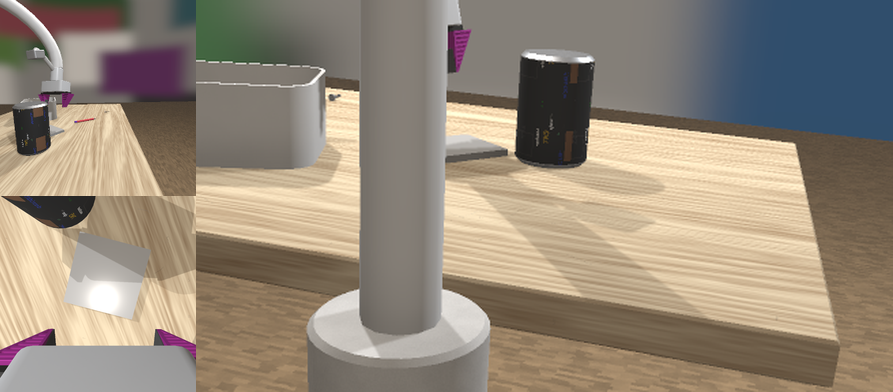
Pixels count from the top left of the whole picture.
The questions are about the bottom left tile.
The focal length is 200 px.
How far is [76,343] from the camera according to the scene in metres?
0.230

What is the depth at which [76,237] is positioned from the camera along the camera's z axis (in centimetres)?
21.7

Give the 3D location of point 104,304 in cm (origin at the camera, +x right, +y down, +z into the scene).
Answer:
(0.7, 1.2, 21.5)

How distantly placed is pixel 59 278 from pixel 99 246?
5.6cm

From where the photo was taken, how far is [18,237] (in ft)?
0.730

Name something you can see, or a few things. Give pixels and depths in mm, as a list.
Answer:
- tile (106, 275): 211 mm

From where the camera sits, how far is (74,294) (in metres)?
0.216

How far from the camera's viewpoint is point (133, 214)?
0.686 feet

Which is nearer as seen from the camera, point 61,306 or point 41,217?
point 41,217

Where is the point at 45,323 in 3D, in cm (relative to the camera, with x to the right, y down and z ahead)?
(-5.9, 3.3, 23.1)

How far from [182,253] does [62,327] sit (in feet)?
0.503

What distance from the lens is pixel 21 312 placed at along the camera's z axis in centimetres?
23.2

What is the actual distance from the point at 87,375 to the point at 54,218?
0.140m

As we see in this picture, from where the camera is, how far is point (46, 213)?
0.518 feet

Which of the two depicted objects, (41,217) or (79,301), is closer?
(41,217)

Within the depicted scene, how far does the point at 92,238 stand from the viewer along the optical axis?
0.208 m

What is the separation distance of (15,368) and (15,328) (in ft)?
0.532
